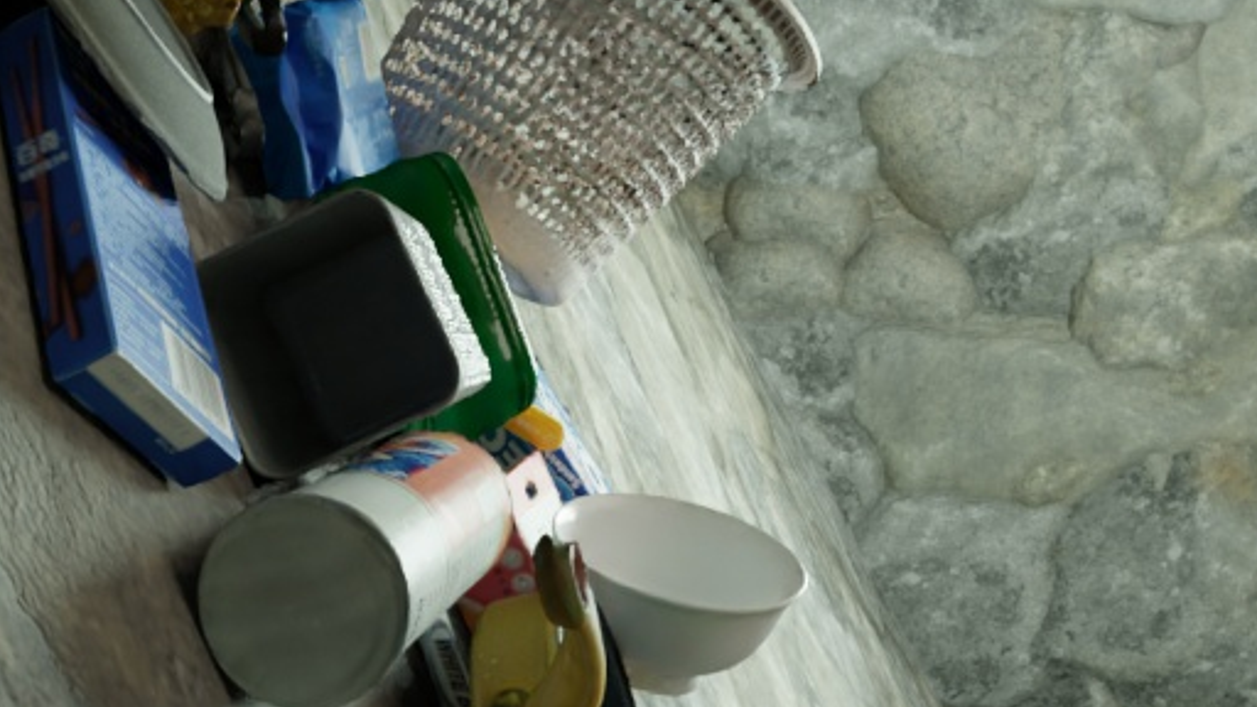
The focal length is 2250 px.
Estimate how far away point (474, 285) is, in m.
0.984
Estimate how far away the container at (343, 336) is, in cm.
89.6
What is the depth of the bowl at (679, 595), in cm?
103.2
